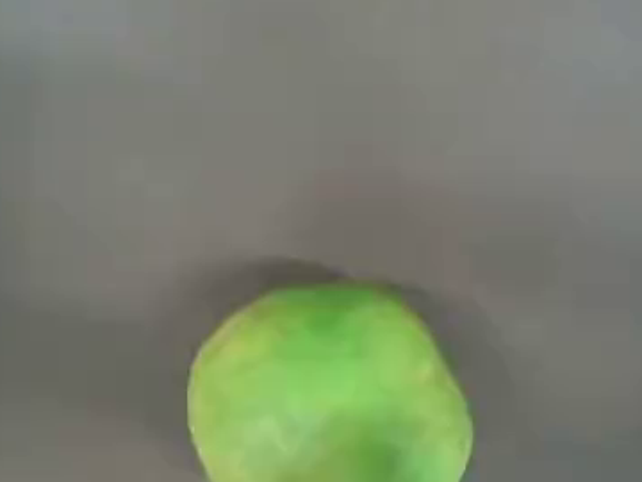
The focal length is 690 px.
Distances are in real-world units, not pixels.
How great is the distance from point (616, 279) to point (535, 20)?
85 millimetres

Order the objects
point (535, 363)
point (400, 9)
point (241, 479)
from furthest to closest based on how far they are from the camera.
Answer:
point (535, 363) > point (400, 9) > point (241, 479)

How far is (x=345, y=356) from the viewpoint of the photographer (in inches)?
7.01

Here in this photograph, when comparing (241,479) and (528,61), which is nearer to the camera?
(241,479)

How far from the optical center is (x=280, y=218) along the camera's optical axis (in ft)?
0.732

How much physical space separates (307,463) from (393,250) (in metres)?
0.080

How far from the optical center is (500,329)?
0.228 meters

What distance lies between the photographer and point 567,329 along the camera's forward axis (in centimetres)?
22.7

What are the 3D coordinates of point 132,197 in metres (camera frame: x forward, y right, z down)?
(0.223, -0.060, -0.014)

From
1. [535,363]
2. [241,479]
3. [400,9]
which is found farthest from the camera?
[535,363]

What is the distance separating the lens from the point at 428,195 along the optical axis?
0.220 meters

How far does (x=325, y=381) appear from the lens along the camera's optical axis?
17.5 cm

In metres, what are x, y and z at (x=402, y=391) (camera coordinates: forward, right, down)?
(0.176, 0.021, 0.039)

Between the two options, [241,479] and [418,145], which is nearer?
[241,479]

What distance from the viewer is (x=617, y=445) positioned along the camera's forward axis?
0.235 meters

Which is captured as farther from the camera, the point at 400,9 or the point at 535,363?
the point at 535,363

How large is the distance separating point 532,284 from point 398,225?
4.8cm

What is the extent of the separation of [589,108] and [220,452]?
0.149m

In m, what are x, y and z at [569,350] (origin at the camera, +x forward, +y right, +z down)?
(0.229, 0.083, 0.037)

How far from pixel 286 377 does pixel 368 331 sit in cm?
2.5

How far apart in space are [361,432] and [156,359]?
92 millimetres

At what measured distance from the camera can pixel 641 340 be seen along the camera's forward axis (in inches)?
8.95

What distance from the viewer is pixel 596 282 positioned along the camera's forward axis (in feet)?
0.735
